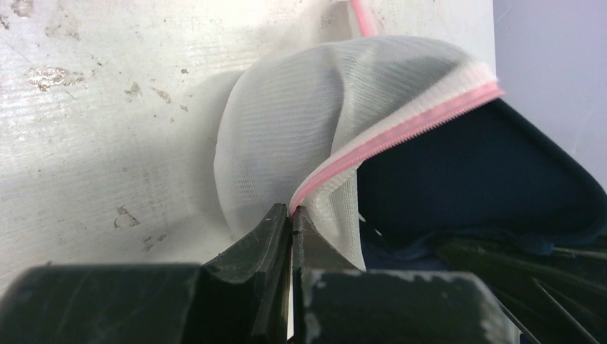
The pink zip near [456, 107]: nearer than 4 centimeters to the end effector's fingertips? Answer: No
